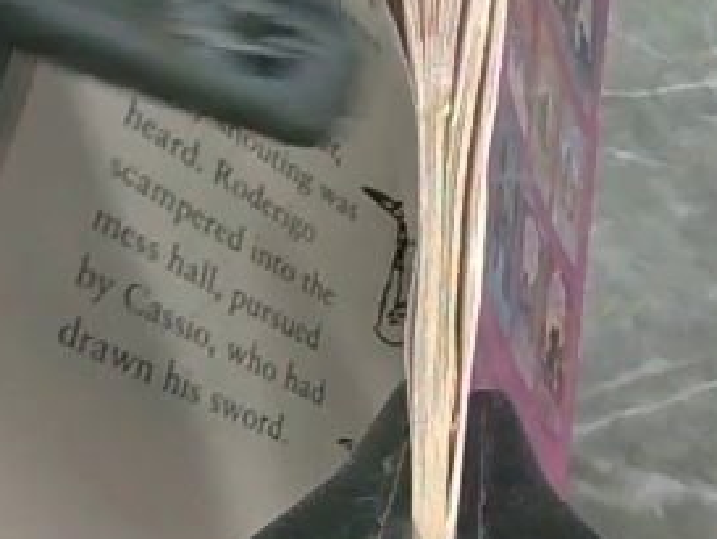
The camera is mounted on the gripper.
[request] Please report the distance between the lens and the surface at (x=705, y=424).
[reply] Maybe 0.367 m.
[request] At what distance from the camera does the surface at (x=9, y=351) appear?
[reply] Around 0.140 m.
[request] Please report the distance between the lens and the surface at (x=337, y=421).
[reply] 0.165 m, roughly.
